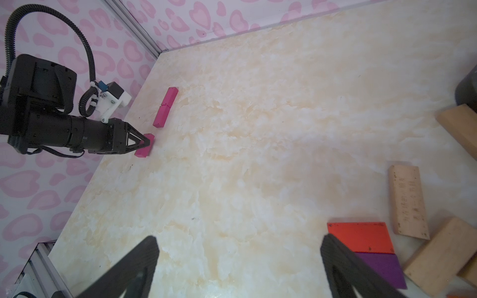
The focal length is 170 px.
Operator: Is `depth(the red block @ (144,151)) - depth(the wooden block @ (410,217))` negative or positive?
A: negative B: positive
Robot: B
Operator: Is it true or false that the red block @ (144,151) lies on the side of the orange block @ (365,237) opposite the right?
A: true B: false
Robot: A
Operator: To make space for a caption beside the purple block @ (383,263), away from the red block @ (144,151), should the image be padded on the right or left edge?
A: left B: right
Robot: B
Operator: Where should a robot be, left or right of the wooden block @ (410,217), to pull it away from the side edge of the picture it's nearest?
A: left B: right
Robot: A
Operator: If you rotated this photo by 180 degrees, would the wooden block @ (410,217) be the lower of the two, compared with the purple block @ (383,263)?
A: no B: yes
Robot: B
